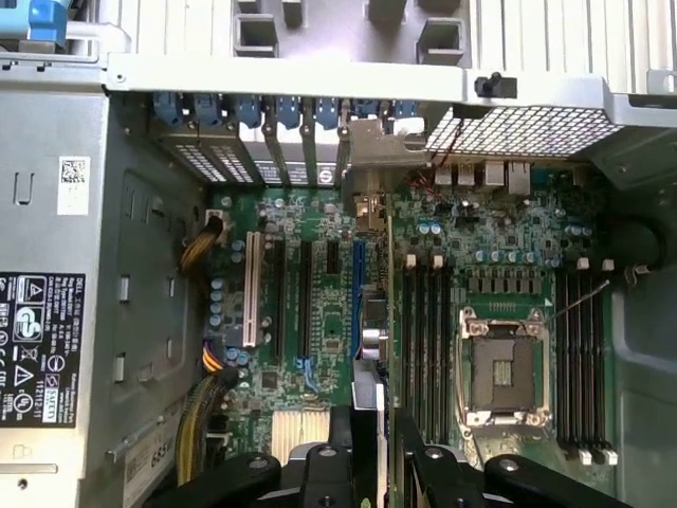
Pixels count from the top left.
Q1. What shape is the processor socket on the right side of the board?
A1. Roughly square

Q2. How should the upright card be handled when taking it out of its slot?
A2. Hold it by the edges and pull straight up.

Q3. Which is closer: the surface at (89,476), the surface at (309,181)? Tell me briefly.
A3. That would be the surface at (89,476).

Q4. Less than 200 mm between the lens and the motherboard located at (339,350)? True or false?
A4. False

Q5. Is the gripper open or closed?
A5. The gripper looks closed on the upright circuit board between its fingers.

Q6. From this vantage point, how far off is the surface at (206,152)? Tell me briefly.
A6. Somewhere near 248 mm.

Q7. As seen in the photo, which lies farther from the camera: the surface at (304,181) or the surface at (136,272)? Tell me briefly.
A7. My answer is the surface at (304,181).

